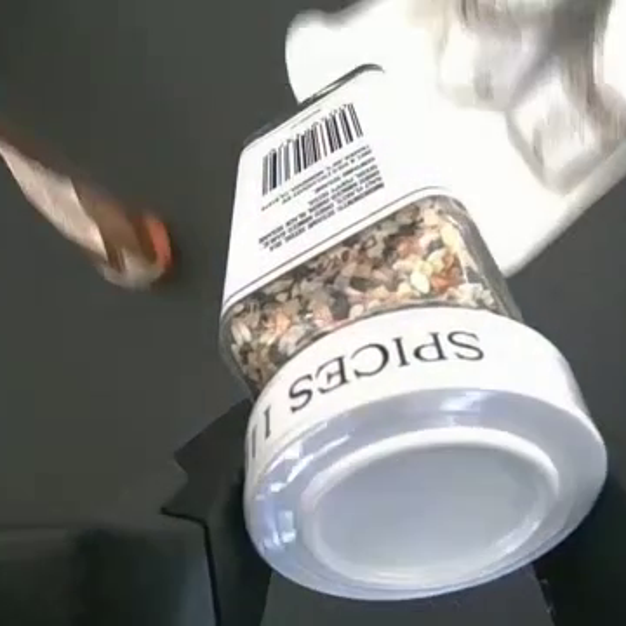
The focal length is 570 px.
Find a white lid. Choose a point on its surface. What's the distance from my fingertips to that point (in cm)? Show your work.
Where the fingertips would meet: pixel (397, 412), depth ≈ 10.9 cm
White lid: pixel (428, 458), depth ≈ 6.6 cm
Ahead = object depth − fingertip depth = 6.6 − 10.9 = -4.3 cm
Right of the fingertips ≈ 0.0 cm
Down from the fingertips ≈ -0.2 cm
Straight-line distance = √(ahead² + right² + down²) = √((-4.3)² + 0.0² + (-0.2)²) = 4.3 cm
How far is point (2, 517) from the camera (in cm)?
32.0
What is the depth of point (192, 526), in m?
0.059
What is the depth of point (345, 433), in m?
0.065
